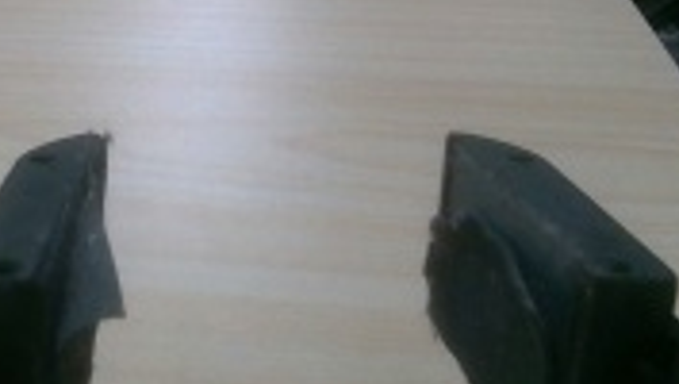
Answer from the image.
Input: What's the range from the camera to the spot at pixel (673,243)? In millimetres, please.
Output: 231 millimetres
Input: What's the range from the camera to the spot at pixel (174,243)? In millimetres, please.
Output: 212 millimetres
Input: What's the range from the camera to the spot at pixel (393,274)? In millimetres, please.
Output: 212 millimetres
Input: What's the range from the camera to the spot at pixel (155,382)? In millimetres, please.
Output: 178 millimetres
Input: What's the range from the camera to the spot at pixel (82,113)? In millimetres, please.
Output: 253 millimetres
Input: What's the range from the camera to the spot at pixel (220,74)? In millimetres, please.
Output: 277 millimetres
